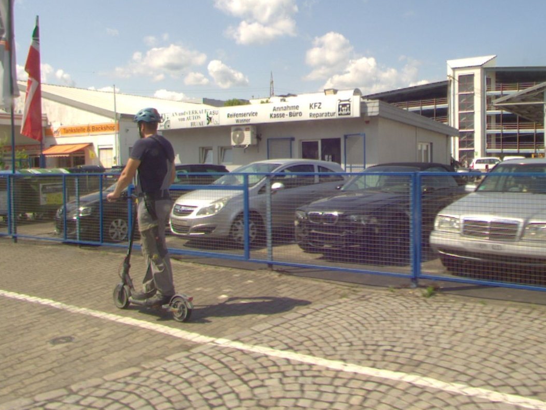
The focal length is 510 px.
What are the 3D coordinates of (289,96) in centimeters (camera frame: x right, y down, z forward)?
(68, -420, 2038)

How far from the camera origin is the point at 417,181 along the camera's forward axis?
215 inches

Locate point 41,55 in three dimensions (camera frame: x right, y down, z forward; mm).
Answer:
(-7350, -4622, 16979)

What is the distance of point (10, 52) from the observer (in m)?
10.0

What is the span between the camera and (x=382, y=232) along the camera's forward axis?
6.99m

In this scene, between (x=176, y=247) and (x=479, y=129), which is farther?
(x=479, y=129)

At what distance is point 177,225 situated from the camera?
4.95 m

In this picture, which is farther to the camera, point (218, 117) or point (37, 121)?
point (218, 117)

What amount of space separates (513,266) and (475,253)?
0.65m

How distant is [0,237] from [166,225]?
835cm

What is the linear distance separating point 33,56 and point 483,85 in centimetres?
6964

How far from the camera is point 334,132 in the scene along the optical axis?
54.4 feet

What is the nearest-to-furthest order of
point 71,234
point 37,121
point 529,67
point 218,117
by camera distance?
point 71,234 < point 37,121 < point 218,117 < point 529,67

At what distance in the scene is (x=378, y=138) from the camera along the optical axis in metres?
15.7

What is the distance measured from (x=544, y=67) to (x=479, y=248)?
74.8m

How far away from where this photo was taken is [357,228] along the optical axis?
7114 millimetres

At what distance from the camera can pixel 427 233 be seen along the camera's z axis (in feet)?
17.7

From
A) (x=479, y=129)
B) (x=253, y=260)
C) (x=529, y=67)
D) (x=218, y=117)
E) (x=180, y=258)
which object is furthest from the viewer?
(x=479, y=129)

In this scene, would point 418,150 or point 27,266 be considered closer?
point 27,266

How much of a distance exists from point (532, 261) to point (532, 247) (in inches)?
6.2

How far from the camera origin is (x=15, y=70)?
10.0 m

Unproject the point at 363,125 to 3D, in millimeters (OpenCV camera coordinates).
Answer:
(2888, -2436, 15981)

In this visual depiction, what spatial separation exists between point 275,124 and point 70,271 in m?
11.6
